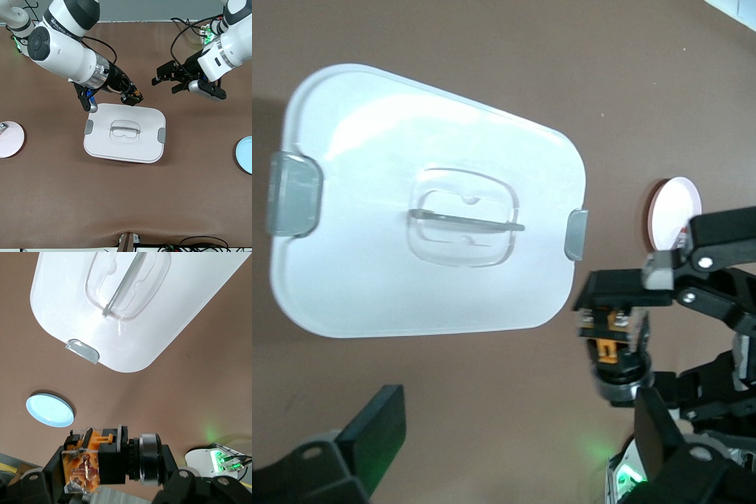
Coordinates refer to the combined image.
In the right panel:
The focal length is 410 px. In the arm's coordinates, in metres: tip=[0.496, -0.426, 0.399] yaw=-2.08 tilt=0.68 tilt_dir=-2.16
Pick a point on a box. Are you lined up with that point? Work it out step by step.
Box: pixel (417, 198)
Where the gripper would land if lowered straight down: (357, 300)
Offset right in the picture ≈ 0.059 m
Offset up in the picture ≈ 0.087 m
Picture right, in the arm's axes = (cos(yaw), sin(yaw)) = (cos(-2.08), sin(-2.08)) = (-0.487, -0.873)
Picture up, in the arm's axes = (-sin(yaw), cos(yaw)) = (0.873, -0.487)
Move = offset right · picture right + offset up · picture up = 0.059 · (-0.487, -0.873) + 0.087 · (0.873, -0.487) = (0.047, -0.094) m
New position = tip + move = (0.496, -0.426) + (0.047, -0.094) = (0.543, -0.520) m
Distance to move = √(0.047² + (-0.094)²) = 0.105 m
Lined up (within 0.02 m)? 0.105 ≥ 0.02, so no
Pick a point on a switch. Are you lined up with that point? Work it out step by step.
Switch: pixel (617, 341)
Where the gripper would land if lowered straight down: (357, 300)
Offset right in the picture ≈ 0.125 m
Offset up in the picture ≈ -0.016 m
Picture right, in the arm's axes = (cos(yaw), sin(yaw)) = (cos(-2.08), sin(-2.08)) = (-0.487, -0.873)
Picture up, in the arm's axes = (-sin(yaw), cos(yaw)) = (0.873, -0.487)
Move = offset right · picture right + offset up · picture up = 0.125 · (-0.487, -0.873) + (-0.016) · (0.873, -0.487) = (-0.075, -0.101) m
New position = tip + move = (0.496, -0.426) + (-0.075, -0.101) = (0.421, -0.527) m
Distance to move = √((-0.075)² + (-0.101)²) = 0.126 m
Lined up (within 0.02 m)? 0.126 ≥ 0.02, so no
